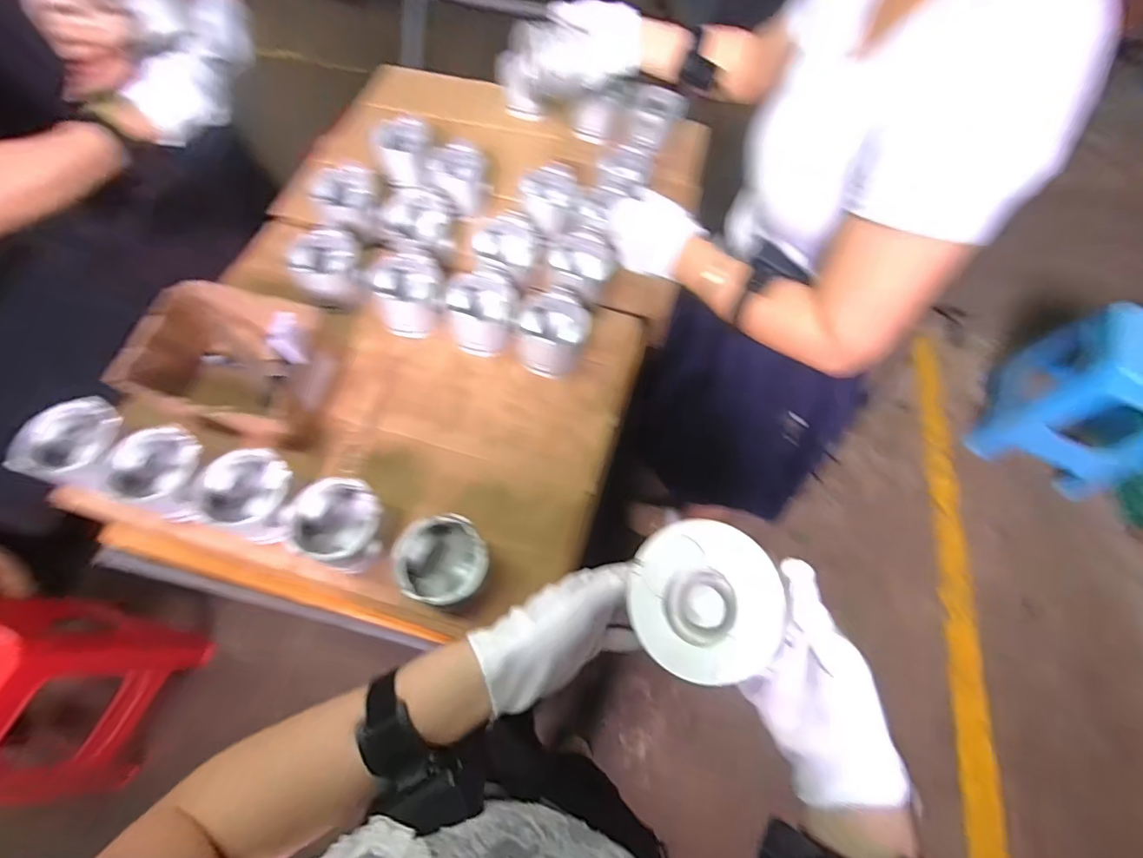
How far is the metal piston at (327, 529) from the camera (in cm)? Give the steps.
Edge pixels: (284, 522), (381, 522)
Physical span ≈ 11.3 cm
Span in the image = 381 − 284 = 97 px
Focal length ≈ 490 px
Distance from the camera = focal length × physical span ÷ span in the image = 490 × 11.3 ÷ 97 = 57.1 cm
